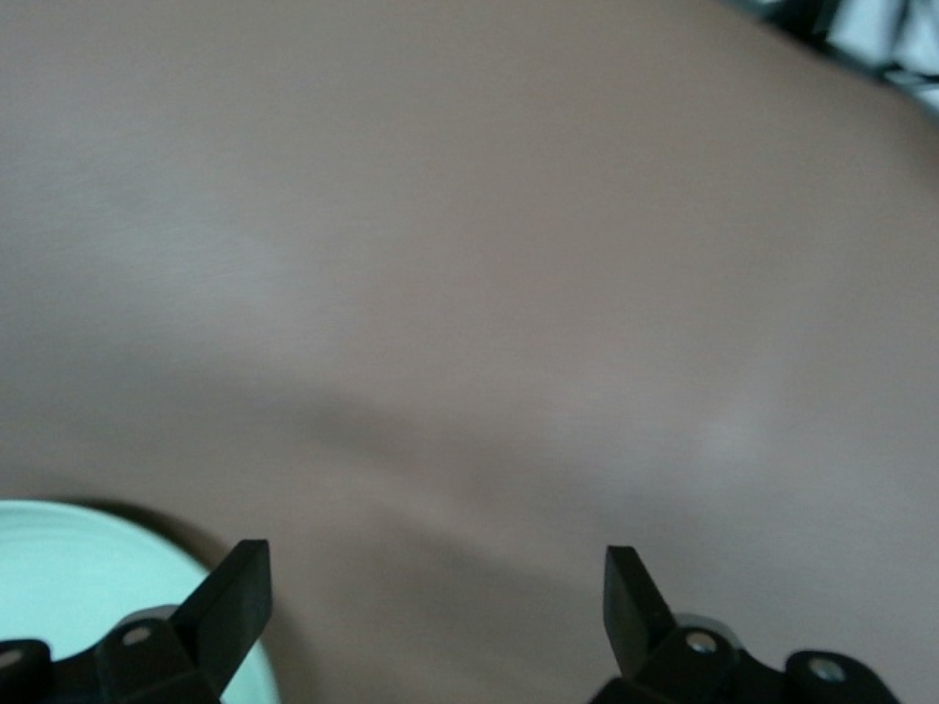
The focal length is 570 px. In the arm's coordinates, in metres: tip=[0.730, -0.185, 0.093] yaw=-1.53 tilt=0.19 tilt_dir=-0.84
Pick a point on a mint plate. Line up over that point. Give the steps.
Mint plate: at (75, 572)
Going straight down, the gripper lands at: (420, 502)
Error right in the picture ~ -0.144 m
Error up in the picture ~ -0.021 m
Picture right, in the arm's axes = (cos(yaw), sin(yaw)) = (cos(-1.53), sin(-1.53)) = (0.041, -0.999)
Picture up, in the arm's axes = (-sin(yaw), cos(yaw)) = (0.999, 0.041)
Move = error right * picture right + error up * picture up = -0.144 * (0.041, -0.999) + (-0.021) * (0.999, 0.041) = (-0.027, 0.143) m
New position = tip + move = (0.730, -0.185) + (-0.027, 0.143) = (0.703, -0.042) m
Length of the move = sqrt((-0.027)**2 + 0.143**2) = 0.146 m
Lined up before moving (within 0.02 m)? 0.146 >= 0.02, so no
